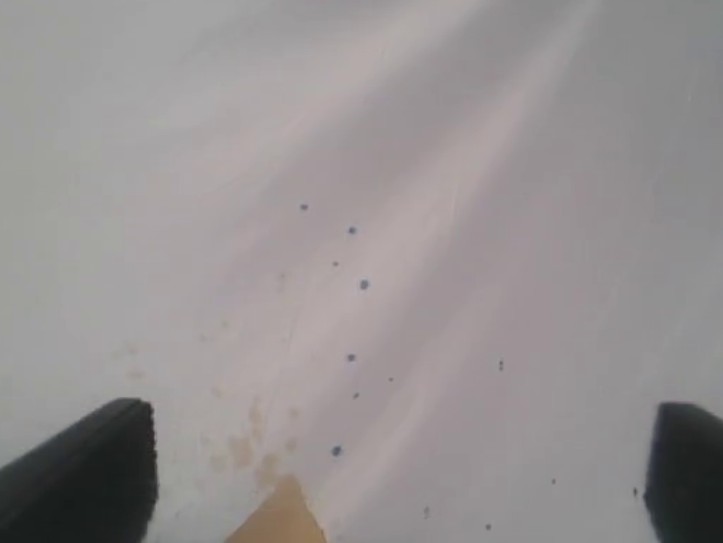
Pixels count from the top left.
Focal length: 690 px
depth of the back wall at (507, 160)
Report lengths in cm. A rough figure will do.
~78cm
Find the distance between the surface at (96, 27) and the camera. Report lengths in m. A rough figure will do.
~0.74m
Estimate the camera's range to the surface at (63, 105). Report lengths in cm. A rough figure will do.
~74cm
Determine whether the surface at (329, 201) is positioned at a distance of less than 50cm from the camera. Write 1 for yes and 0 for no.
0
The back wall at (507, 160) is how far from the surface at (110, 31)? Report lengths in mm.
~451mm
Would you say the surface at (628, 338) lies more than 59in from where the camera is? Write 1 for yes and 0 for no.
0
